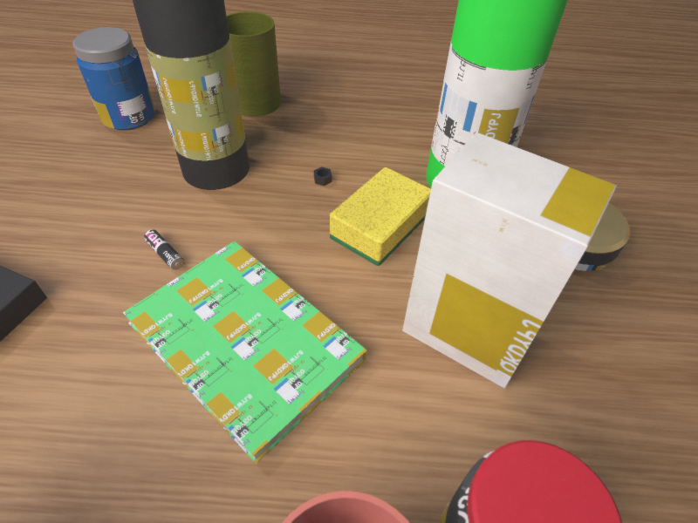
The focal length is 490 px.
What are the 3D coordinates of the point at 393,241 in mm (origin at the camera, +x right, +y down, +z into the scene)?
(42, -19, 471)

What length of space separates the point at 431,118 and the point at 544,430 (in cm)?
41.9

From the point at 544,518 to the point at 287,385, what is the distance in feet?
0.643

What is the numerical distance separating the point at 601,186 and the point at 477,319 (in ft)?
0.399

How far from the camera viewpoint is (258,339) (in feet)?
1.307

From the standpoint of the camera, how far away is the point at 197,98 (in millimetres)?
457

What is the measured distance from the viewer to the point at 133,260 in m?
0.471

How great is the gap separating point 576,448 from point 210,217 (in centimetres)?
39.3

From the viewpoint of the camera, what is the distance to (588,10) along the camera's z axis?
891mm

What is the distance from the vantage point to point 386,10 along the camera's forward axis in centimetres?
86.6

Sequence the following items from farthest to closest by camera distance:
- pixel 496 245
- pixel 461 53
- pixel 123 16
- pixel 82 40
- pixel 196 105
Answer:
pixel 123 16
pixel 82 40
pixel 196 105
pixel 461 53
pixel 496 245

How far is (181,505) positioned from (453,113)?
0.400 meters

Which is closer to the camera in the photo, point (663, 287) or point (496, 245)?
point (496, 245)

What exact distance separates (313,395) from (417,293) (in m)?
0.111

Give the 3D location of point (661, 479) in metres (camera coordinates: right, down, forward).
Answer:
(0.224, 0.156, 0.351)

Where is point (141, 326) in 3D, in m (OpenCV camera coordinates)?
(-0.170, 0.053, 0.403)

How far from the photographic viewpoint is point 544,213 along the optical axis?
282 mm

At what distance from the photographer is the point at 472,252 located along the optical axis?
319 millimetres

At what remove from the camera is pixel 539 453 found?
264mm

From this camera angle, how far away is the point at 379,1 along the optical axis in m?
0.890

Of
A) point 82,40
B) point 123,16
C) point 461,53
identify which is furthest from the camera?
point 123,16

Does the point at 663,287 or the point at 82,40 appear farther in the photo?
the point at 82,40
